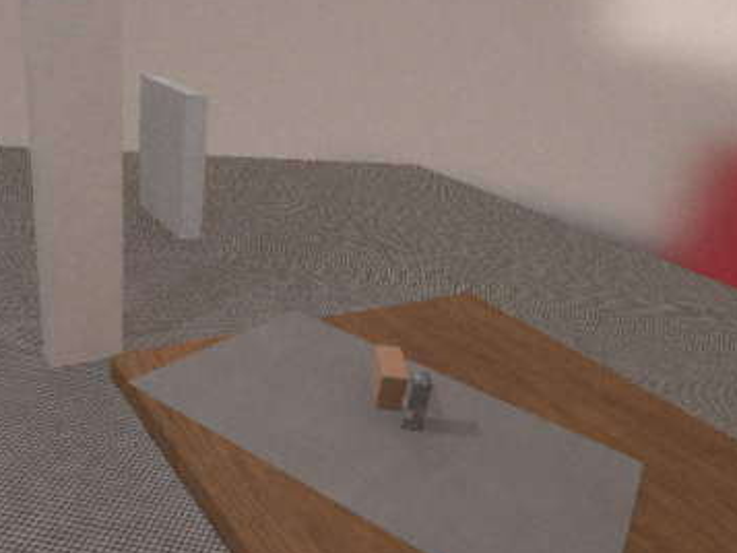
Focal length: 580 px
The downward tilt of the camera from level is 21°.
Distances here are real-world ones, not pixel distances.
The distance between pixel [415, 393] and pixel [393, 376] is 4 cm.
